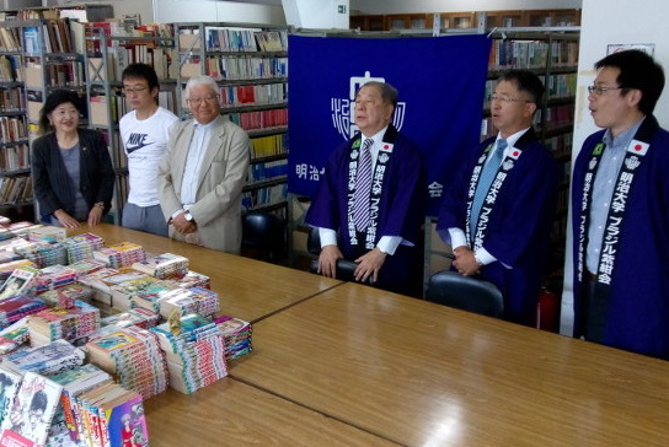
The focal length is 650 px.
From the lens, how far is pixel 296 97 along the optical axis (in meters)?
4.55

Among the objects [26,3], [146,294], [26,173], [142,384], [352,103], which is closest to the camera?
[142,384]

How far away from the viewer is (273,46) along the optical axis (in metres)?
7.08

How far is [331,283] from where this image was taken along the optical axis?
9.36ft

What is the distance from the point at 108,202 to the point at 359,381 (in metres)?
2.63

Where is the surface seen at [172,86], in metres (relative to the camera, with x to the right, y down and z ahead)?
(-1.66, -1.41, 6.67)

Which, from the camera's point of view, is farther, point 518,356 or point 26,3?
point 26,3

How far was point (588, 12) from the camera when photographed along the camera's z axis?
3.02 meters

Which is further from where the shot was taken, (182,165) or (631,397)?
(182,165)

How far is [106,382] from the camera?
1656mm

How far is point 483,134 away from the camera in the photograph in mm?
4592

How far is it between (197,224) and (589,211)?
6.71ft

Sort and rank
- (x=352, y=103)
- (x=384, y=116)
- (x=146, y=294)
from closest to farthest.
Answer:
(x=146, y=294)
(x=384, y=116)
(x=352, y=103)

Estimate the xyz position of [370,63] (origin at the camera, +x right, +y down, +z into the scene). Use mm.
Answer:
(232, -1026, 4164)

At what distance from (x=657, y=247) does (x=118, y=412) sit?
79.8 inches

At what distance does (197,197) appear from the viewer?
12.1 feet

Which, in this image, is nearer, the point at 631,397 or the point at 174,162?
the point at 631,397

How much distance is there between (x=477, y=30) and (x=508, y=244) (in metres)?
2.21

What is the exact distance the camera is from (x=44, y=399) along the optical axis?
5.19 feet

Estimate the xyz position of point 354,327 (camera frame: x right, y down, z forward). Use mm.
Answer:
(74, 377, 2377)

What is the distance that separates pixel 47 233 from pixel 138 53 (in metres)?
3.84

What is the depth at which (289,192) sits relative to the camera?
4.80 metres

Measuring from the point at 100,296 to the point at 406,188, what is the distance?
1.55 metres
